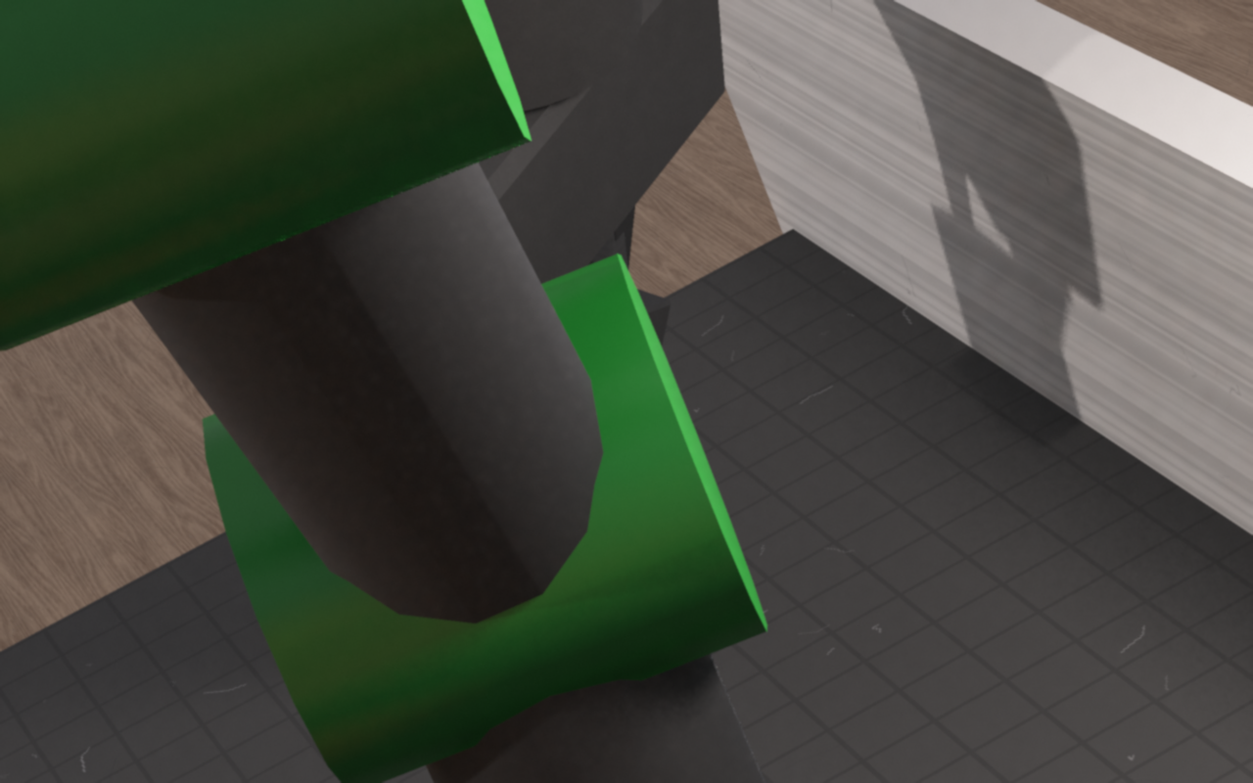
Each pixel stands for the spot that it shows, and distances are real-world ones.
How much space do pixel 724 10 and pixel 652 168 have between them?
24.5 centimetres

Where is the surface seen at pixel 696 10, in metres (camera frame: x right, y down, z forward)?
(0.016, -0.086, 0.979)

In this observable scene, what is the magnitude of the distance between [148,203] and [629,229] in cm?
50.7

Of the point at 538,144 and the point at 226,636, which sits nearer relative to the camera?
the point at 538,144

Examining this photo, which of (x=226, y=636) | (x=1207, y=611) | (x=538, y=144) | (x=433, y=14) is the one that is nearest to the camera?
(x=433, y=14)

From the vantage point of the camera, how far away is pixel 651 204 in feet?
11.707

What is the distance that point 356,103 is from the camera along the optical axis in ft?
1.743

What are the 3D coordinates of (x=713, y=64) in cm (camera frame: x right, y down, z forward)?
(2.0, -7.5, 99.6)

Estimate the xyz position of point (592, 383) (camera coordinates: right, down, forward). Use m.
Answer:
(-0.005, -0.001, 0.692)

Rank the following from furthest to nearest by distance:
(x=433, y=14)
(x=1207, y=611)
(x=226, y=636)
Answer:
1. (x=226, y=636)
2. (x=1207, y=611)
3. (x=433, y=14)

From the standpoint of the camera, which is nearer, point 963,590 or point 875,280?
point 963,590

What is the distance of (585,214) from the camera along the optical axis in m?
0.960

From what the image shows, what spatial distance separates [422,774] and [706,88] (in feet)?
0.635

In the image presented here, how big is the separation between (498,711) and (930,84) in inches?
16.11

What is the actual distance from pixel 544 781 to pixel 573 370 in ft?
0.265

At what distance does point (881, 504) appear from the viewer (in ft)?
3.628

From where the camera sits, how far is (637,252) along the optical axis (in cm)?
349.6

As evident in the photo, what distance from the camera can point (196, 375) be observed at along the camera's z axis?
61.5 centimetres

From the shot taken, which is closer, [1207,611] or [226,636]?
[1207,611]

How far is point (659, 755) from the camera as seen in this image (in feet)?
2.363

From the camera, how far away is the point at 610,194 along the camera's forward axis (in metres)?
0.968

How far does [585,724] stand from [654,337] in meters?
0.069

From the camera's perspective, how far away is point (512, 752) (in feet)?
2.345
